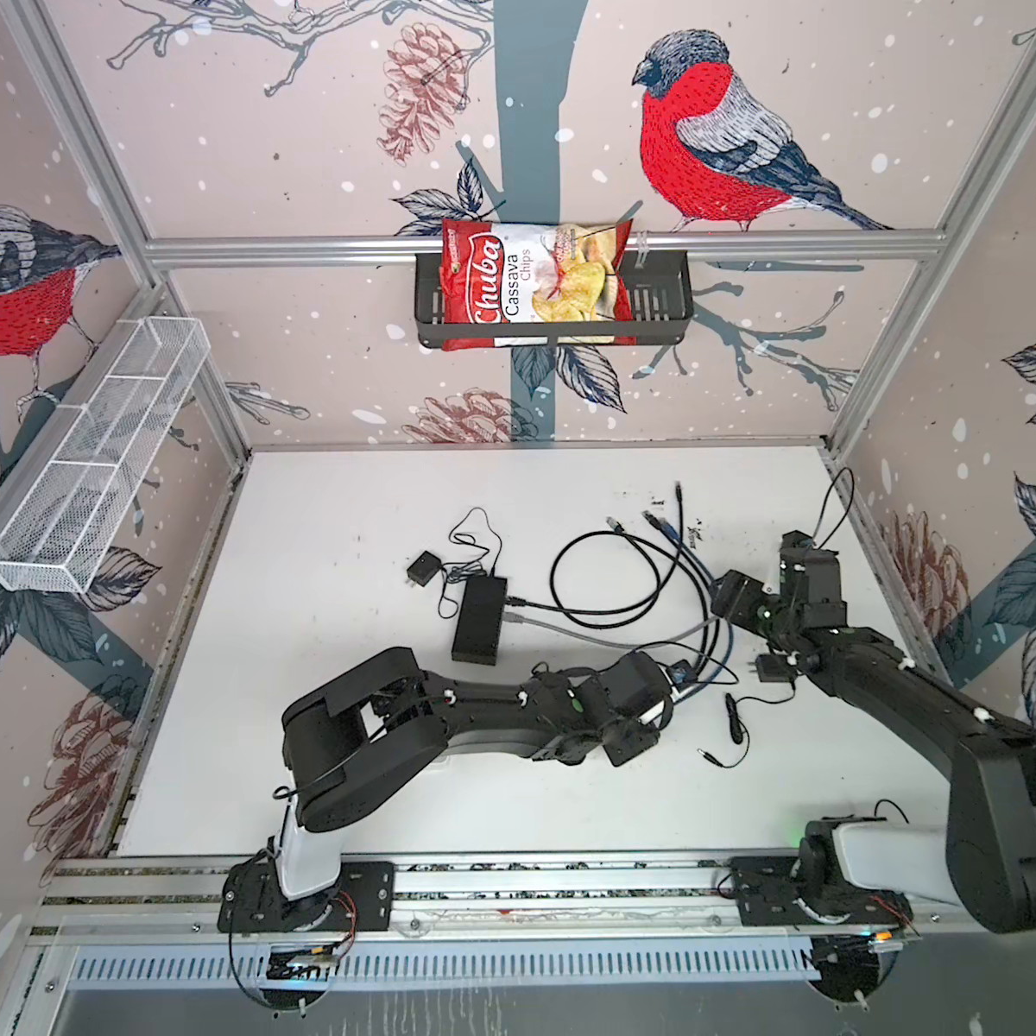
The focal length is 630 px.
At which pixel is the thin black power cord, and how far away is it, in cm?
(486, 554), 106.8 cm
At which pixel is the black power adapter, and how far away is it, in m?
(424, 568), 1.040 m
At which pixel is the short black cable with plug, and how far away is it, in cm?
(738, 730), 86.4 cm
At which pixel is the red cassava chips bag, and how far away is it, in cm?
(492, 272), 90.6 cm
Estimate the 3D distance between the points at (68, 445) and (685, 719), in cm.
87.1
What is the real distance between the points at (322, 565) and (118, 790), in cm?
41.9
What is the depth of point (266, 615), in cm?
100.5
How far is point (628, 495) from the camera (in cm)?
117.0
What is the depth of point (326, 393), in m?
1.193
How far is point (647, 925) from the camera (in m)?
0.728
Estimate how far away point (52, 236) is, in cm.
80.1
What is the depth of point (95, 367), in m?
0.846
